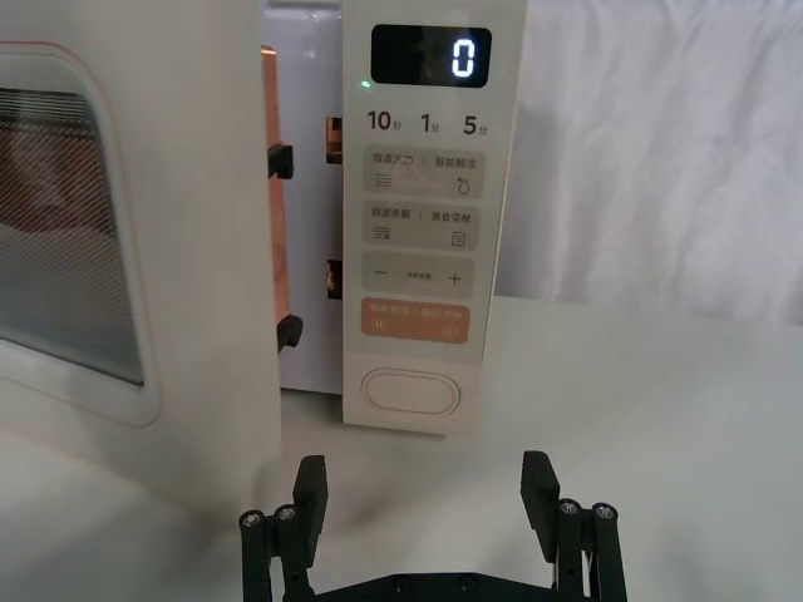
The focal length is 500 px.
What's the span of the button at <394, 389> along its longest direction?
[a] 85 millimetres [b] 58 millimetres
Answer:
[b]
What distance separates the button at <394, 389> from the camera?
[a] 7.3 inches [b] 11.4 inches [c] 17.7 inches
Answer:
[b]
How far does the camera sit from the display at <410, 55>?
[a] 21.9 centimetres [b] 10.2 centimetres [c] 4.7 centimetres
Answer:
[a]
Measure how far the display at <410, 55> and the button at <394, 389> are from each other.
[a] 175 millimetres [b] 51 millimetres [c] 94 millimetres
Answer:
[a]
